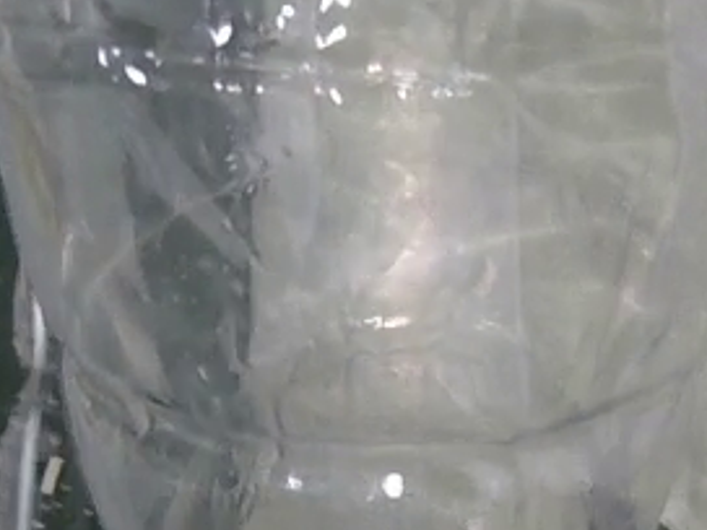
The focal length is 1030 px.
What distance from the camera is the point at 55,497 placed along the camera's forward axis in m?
0.31

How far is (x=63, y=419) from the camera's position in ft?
1.04

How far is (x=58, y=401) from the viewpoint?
32.0 centimetres

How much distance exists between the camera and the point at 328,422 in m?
0.13

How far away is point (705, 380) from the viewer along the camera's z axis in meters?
0.28

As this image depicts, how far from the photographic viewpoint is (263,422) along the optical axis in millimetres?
128

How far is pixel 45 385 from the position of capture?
0.32 meters
